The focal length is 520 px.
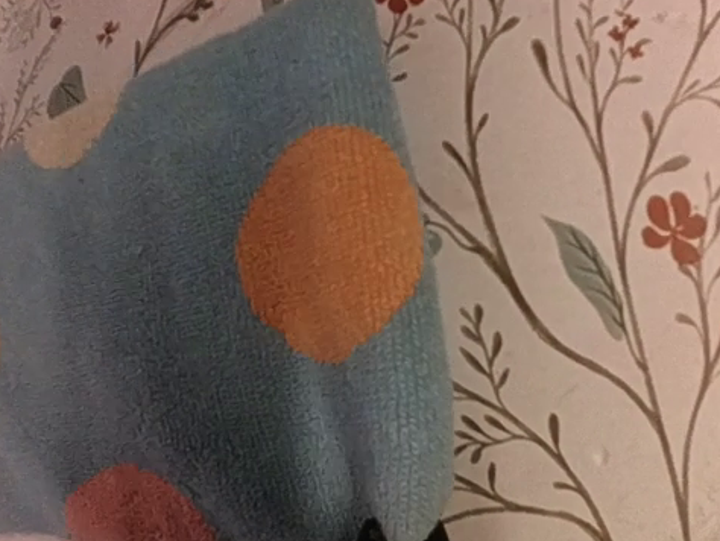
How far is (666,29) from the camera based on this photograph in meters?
0.099

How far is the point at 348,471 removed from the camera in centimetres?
9.6

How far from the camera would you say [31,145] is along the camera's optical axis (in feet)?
0.465

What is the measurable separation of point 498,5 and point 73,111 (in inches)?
5.01

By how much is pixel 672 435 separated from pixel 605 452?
15 millimetres

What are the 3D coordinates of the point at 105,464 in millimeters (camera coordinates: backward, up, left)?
(-117, -49, 66)

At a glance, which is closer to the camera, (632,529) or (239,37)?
(632,529)

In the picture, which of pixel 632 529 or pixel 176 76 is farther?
pixel 176 76

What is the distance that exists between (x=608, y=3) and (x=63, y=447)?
0.596 feet

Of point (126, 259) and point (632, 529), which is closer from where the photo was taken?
point (632, 529)

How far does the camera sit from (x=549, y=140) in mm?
105

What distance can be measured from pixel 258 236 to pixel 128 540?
0.289ft

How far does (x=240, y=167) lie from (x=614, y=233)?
0.080 metres

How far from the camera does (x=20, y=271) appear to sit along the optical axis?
0.131m

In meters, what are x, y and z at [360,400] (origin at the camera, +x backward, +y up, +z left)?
(-0.092, -0.024, 0.000)

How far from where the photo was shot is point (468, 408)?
103 millimetres

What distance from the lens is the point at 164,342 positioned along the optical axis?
0.370ft

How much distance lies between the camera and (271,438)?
103 millimetres

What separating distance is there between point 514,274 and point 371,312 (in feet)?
0.106

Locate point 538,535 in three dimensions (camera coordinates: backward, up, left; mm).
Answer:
(-95, -56, -37)

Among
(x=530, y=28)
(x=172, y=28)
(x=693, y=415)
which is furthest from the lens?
(x=172, y=28)

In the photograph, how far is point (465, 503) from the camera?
10.0 cm

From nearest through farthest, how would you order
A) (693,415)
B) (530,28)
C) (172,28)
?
(693,415), (530,28), (172,28)
